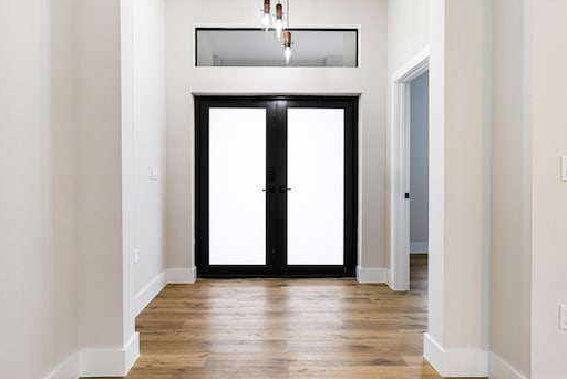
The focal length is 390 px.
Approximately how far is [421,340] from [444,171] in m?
1.28

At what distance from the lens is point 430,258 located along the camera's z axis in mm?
2507

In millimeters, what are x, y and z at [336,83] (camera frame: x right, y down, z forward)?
(573, -1160, 4284)

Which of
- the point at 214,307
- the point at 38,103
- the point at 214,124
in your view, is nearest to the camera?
the point at 38,103

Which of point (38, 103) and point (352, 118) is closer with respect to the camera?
point (38, 103)

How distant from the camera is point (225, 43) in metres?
4.30

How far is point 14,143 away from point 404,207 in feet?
11.3

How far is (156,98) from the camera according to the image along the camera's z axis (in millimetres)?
3895

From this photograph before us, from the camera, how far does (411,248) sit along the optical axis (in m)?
6.30

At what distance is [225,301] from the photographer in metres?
3.64

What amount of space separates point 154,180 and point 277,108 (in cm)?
159

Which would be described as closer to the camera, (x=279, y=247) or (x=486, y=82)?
(x=486, y=82)

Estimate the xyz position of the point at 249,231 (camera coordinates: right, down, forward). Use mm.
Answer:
(-394, 479, 4525)

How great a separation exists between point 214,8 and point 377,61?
6.14 ft

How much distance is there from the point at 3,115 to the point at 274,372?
1908 mm

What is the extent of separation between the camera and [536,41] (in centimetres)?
193

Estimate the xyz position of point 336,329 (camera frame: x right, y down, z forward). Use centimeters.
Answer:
(39, 105, 299)

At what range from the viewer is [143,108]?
3.47 m

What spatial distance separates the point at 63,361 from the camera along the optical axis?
209 centimetres

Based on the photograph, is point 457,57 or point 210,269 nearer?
point 457,57

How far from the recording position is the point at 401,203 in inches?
160

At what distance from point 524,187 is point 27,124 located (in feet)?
7.96

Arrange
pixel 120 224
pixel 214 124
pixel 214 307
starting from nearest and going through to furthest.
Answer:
pixel 120 224 → pixel 214 307 → pixel 214 124
